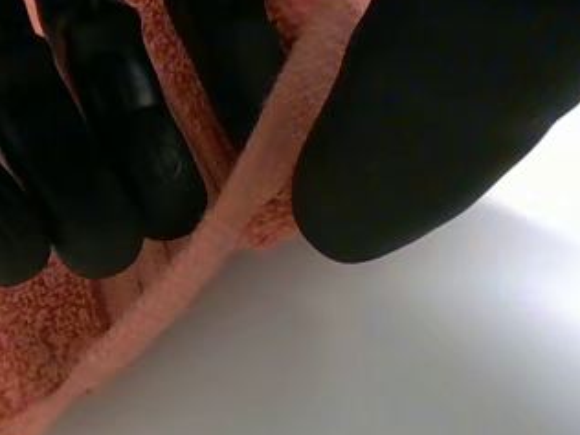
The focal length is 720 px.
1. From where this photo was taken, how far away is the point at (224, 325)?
160 millimeters
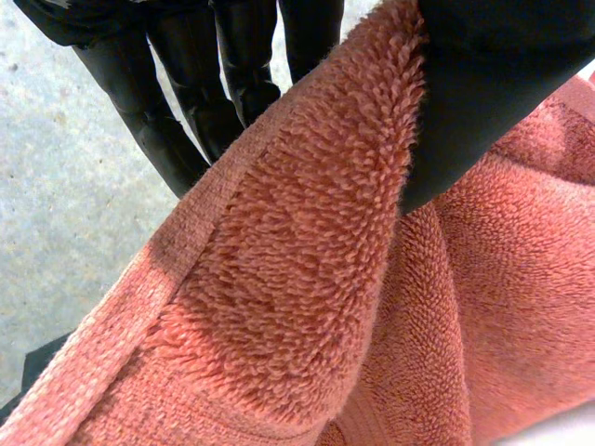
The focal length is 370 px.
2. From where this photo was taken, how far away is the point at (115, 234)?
609 millimeters
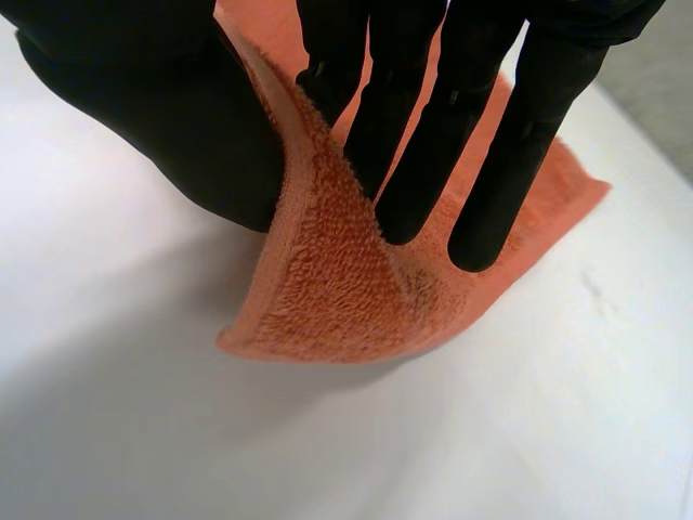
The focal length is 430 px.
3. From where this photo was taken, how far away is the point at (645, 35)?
525 millimeters
